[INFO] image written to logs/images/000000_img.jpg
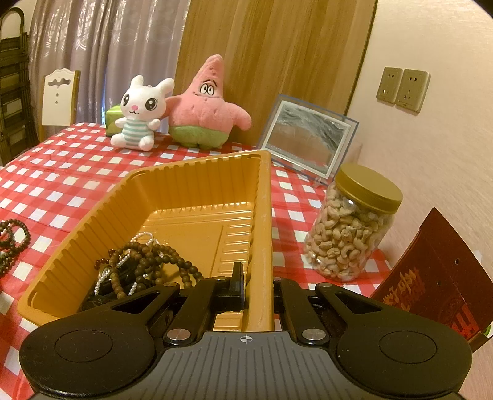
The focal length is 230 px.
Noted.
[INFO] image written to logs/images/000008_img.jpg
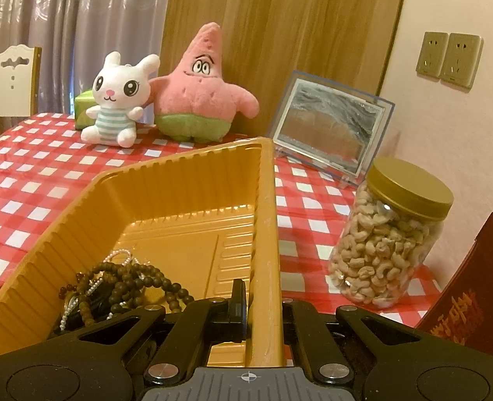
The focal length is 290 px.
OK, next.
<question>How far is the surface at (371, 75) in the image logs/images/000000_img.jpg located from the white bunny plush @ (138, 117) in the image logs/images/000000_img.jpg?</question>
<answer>576 millimetres.</answer>
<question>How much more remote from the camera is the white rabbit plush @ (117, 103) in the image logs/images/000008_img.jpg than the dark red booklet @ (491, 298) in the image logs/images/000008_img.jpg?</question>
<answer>349 millimetres.</answer>
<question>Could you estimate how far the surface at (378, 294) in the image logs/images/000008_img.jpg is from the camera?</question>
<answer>265 millimetres.</answer>
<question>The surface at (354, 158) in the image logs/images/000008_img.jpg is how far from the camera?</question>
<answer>501 millimetres.</answer>
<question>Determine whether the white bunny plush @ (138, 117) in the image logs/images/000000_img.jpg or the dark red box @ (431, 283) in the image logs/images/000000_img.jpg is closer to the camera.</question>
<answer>The dark red box.</answer>
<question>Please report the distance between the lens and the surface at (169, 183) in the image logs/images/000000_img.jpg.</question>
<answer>290 millimetres.</answer>
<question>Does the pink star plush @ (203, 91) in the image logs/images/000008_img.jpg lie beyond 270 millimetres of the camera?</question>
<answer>Yes.</answer>
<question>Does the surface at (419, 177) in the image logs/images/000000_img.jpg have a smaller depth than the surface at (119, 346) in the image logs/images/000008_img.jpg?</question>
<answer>No.</answer>
